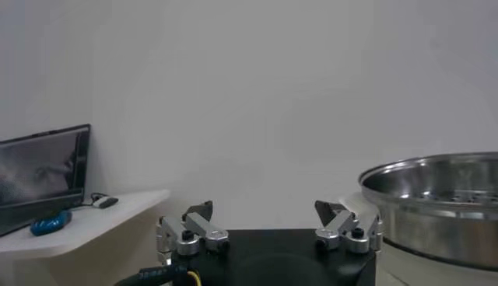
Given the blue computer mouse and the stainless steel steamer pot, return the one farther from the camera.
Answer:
The blue computer mouse
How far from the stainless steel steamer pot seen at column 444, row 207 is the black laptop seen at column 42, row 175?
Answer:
96 cm
